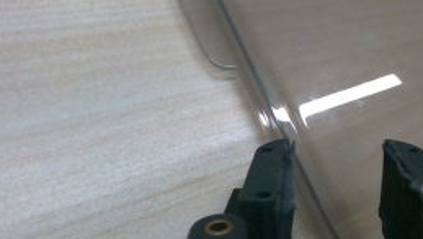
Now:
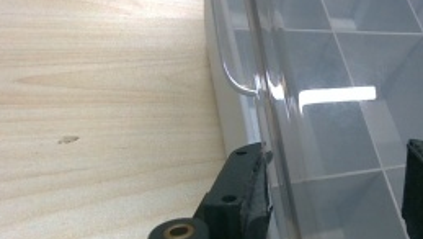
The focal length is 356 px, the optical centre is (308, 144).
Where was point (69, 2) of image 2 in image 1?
out of view
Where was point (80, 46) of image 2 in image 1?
out of view
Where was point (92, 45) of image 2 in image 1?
out of view
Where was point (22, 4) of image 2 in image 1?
out of view
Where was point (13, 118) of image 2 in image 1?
out of view
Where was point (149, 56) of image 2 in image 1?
out of view
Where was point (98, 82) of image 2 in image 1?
out of view
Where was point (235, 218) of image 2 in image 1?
on the gripper
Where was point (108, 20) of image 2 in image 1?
out of view
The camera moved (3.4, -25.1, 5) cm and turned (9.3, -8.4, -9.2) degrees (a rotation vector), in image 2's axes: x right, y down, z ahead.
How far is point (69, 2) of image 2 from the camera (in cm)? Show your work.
Same point in image 1: out of view, so can't triangulate
Depth by eye ≈ 21.5 cm
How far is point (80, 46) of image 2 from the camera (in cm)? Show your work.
Same point in image 1: out of view, so can't triangulate
Depth by eye ≈ 20.4 cm
